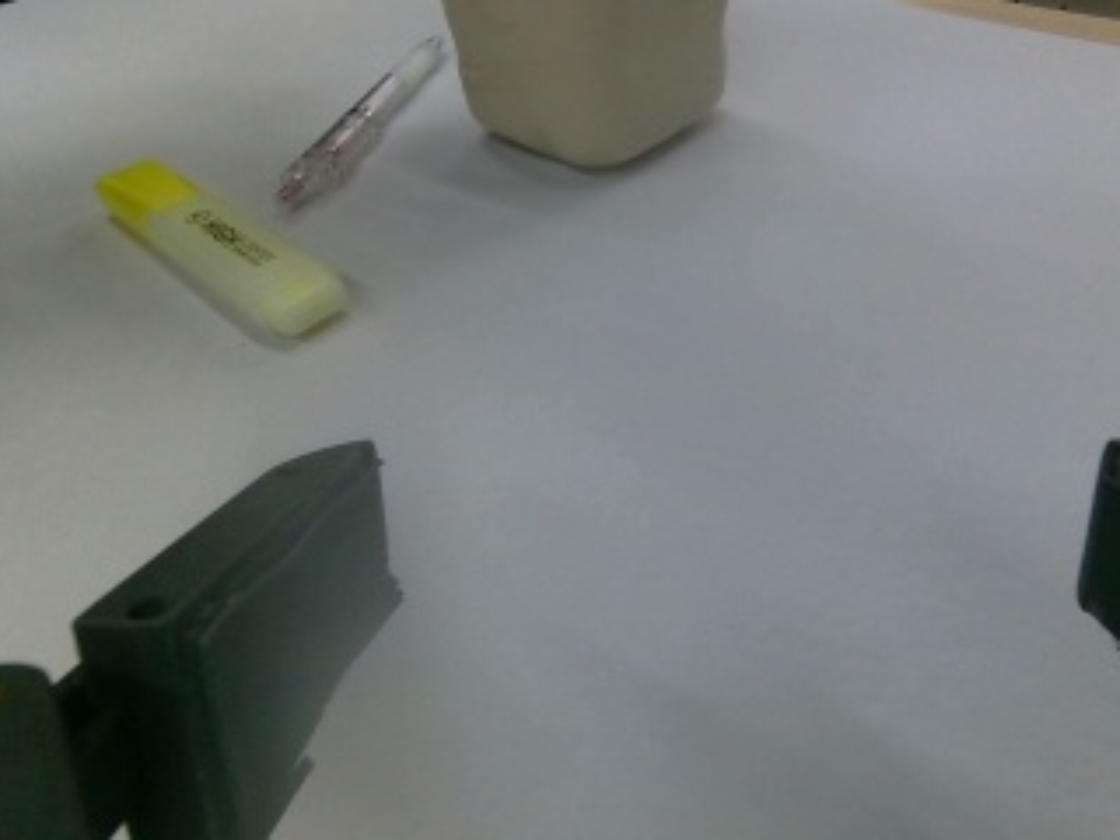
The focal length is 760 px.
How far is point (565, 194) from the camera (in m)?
0.262
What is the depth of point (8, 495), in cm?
17.5
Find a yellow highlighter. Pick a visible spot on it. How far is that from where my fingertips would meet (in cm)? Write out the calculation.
Where the fingertips would meet: at (724, 463), depth ≈ 11.2 cm
Yellow highlighter: at (264, 281), depth ≈ 20.7 cm
Forward = object depth − fingertip depth = 20.7 − 11.2 = 9.5 cm
Right of the fingertips ≈ -11.8 cm
Down from the fingertips ≈ -4.4 cm
Straight-line distance = √(forward² + right² + down²) = √(9.5² + (-11.8)² + (-4.4)²) = 15.8 cm
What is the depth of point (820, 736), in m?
0.131
